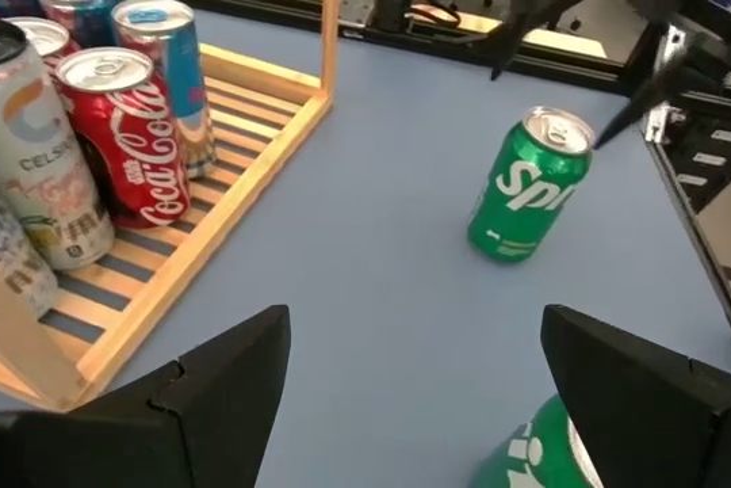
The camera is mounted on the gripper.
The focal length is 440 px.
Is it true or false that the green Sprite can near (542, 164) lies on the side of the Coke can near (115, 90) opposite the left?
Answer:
True
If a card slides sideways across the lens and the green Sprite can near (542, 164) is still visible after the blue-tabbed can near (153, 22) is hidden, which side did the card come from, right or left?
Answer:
Left
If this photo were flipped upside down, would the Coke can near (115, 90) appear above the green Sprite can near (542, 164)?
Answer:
No
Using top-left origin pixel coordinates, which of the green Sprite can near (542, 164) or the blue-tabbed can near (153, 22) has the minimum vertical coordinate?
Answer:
The blue-tabbed can
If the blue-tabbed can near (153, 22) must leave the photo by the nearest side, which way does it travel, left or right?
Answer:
Left
